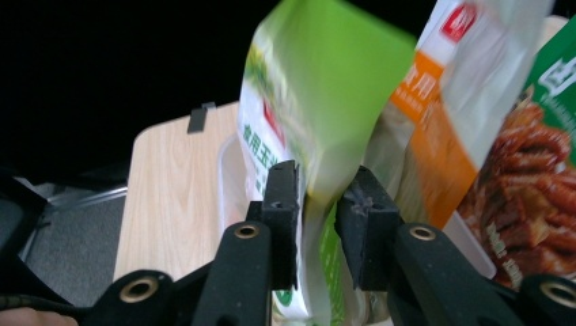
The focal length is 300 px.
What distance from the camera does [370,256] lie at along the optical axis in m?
0.08

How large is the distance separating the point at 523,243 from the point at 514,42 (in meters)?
0.13

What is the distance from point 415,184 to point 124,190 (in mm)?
1296

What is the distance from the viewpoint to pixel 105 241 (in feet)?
3.53

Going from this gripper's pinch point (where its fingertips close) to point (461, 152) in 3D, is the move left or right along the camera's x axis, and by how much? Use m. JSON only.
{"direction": "right", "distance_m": 0.058}

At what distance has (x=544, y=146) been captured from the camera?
17.5cm

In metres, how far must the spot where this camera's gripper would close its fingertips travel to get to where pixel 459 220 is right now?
0.13

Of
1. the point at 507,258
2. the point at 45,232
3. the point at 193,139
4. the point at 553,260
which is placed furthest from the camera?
the point at 45,232

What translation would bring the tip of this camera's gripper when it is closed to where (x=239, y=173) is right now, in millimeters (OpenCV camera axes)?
(-46, -1, 119)

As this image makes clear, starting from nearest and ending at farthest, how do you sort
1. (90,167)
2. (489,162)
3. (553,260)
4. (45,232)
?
(553,260)
(489,162)
(90,167)
(45,232)

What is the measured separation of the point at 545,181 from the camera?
0.17 m

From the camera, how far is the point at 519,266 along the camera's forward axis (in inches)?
6.60

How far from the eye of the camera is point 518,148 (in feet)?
0.63

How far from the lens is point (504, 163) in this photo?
201 millimetres

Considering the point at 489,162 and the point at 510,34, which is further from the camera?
the point at 489,162

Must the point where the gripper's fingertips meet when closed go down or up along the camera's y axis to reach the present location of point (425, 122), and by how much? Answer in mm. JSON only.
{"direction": "up", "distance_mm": 30}

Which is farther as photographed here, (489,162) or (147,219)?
(147,219)

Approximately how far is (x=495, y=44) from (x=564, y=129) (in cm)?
10.9

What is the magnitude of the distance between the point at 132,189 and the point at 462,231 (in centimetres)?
32.5

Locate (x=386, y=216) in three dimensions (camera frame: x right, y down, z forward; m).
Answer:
(0.025, 0.013, 0.073)

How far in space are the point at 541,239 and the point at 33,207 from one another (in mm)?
1525

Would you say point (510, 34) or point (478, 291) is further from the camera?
point (510, 34)

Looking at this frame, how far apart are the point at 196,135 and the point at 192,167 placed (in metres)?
0.05

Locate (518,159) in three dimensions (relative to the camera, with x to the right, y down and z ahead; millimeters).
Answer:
(150, -3, 190)

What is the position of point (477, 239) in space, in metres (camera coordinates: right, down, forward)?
(0.134, 0.053, 0.206)

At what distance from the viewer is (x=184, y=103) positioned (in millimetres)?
920

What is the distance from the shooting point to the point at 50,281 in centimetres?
101.1
